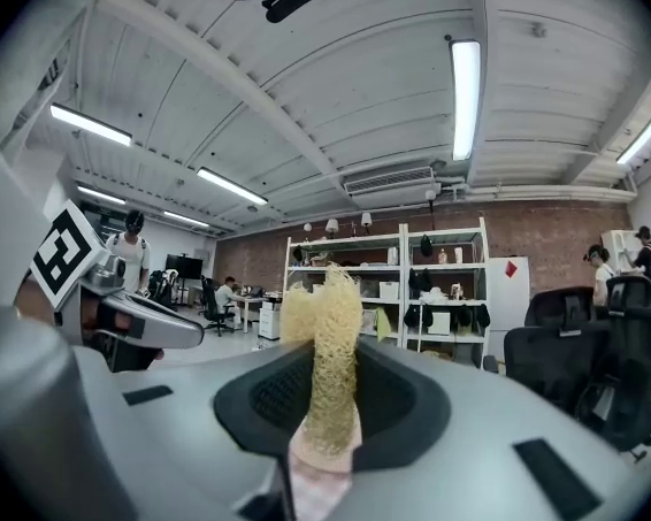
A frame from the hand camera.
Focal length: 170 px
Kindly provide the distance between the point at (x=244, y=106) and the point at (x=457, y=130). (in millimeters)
2047
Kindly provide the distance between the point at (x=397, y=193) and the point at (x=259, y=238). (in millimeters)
3624
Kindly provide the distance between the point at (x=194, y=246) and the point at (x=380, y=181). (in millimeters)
5786
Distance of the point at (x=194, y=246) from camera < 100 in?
no
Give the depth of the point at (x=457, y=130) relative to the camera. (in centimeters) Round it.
101
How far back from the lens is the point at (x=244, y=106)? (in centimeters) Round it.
133
